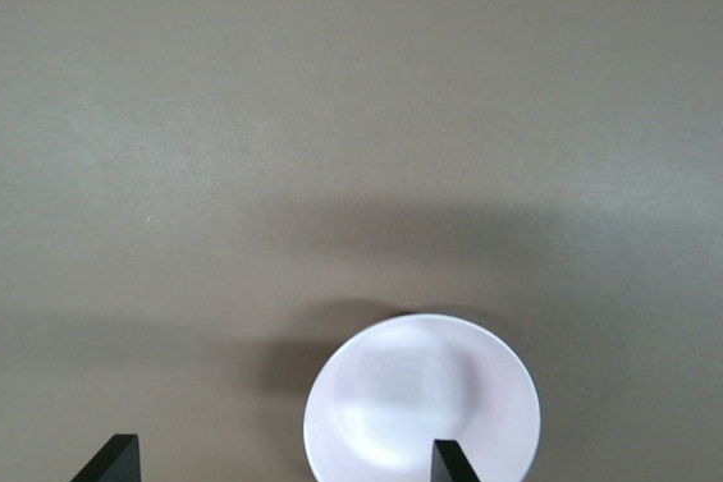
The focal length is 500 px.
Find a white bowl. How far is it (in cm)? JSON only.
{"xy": [420, 377], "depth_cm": 28.2}
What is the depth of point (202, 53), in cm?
25.7
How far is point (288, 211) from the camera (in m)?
0.270
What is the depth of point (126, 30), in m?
0.255
